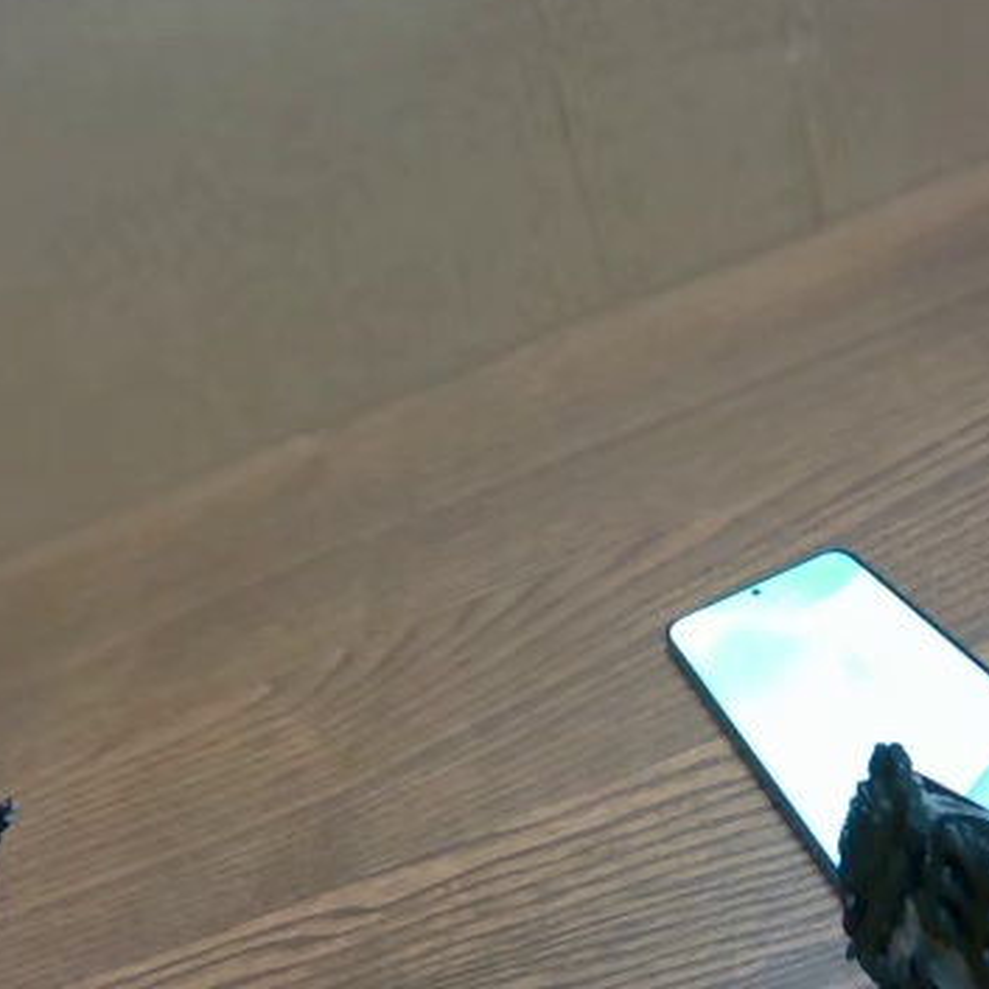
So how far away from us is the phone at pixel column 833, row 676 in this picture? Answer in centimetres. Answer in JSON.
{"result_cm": 29.0}
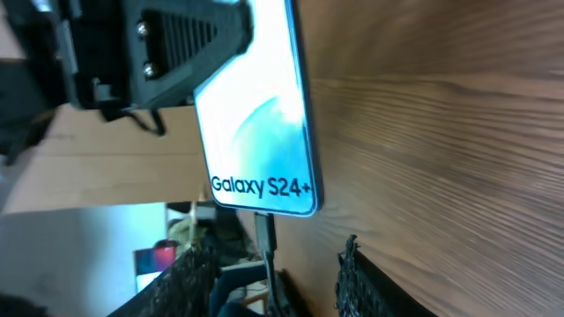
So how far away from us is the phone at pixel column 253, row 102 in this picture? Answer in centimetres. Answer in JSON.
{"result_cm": 13.2}
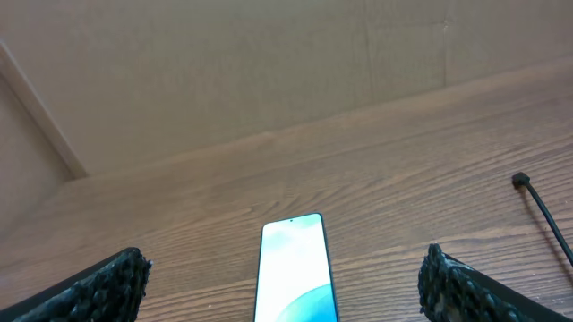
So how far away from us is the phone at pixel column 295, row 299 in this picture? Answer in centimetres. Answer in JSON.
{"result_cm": 26.2}
